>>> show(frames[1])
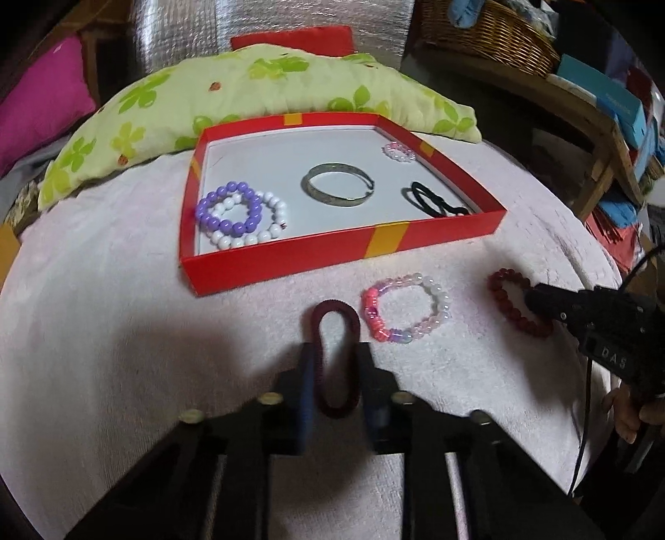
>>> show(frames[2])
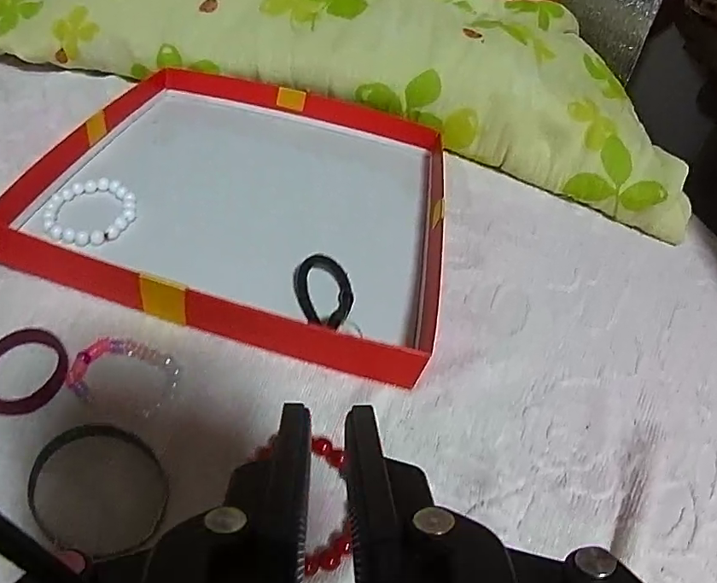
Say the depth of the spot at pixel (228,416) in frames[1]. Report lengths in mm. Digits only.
70
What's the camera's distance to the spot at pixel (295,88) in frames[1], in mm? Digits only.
289
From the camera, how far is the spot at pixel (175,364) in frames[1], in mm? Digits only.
116
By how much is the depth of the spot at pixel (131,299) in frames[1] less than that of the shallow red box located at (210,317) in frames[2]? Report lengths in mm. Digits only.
124
